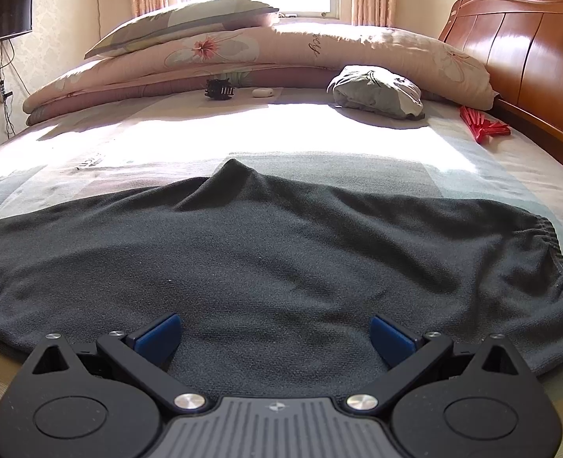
[INFO] the spot at (483,256) distance to camera: 17.5 cm.
[INFO] closest to lens, the spot at (330,157) or the spot at (508,260): The spot at (508,260).
[INFO] the spot at (98,310) / the spot at (483,256) distance: 26.0 cm.
[INFO] distance from the spot at (508,260) to the spot at (200,274): 21.9 cm.
[INFO] range to the spot at (512,278): 15.6 cm.
[INFO] the spot at (98,310) camera distance: 14.7 cm.
[INFO] the spot at (492,242) camera range: 18.6 cm.
